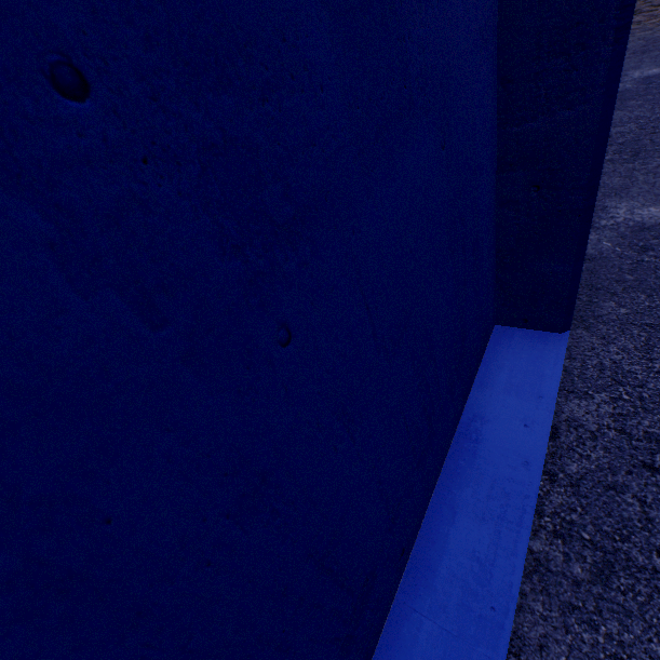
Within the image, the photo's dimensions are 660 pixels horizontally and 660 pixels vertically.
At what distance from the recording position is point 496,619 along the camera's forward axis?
1.53 m

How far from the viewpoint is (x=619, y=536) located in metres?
1.64

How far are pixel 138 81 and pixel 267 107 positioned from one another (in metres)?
0.23

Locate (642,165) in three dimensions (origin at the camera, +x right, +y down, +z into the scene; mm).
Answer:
(3502, -1836, 3880)

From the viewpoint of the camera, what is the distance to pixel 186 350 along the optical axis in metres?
0.55

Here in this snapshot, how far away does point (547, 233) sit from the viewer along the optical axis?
2111mm

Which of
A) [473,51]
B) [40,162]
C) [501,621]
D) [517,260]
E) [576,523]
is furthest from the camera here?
[517,260]

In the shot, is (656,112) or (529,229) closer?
(529,229)

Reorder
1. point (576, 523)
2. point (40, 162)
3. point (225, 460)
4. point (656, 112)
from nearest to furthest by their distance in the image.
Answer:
1. point (40, 162)
2. point (225, 460)
3. point (576, 523)
4. point (656, 112)

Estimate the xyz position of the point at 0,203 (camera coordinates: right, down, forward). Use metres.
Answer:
(-0.34, -0.13, 0.36)

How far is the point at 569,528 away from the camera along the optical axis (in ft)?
5.65

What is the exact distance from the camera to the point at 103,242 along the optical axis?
437 millimetres

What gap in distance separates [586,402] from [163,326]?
8.29 ft

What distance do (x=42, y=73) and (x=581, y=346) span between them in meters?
2.99

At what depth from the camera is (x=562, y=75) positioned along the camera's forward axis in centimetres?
161

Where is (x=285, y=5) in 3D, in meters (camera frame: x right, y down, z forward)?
(-0.08, -0.56, 0.61)

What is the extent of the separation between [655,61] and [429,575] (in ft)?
29.7

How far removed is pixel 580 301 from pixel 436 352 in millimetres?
1898

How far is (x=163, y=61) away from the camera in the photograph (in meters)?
0.46

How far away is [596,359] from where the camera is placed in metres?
2.35

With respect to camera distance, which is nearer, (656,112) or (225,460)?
(225,460)

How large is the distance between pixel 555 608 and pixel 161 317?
6.78 ft

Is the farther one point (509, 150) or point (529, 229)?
point (529, 229)
